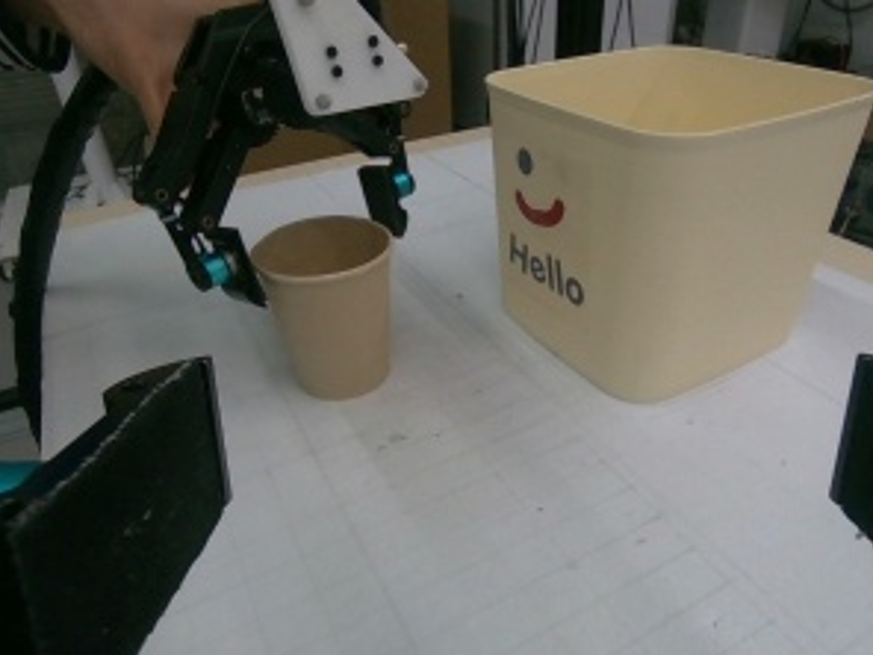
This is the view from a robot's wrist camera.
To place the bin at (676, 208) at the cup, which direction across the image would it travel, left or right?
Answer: Left.
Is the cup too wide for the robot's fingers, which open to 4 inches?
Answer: No.
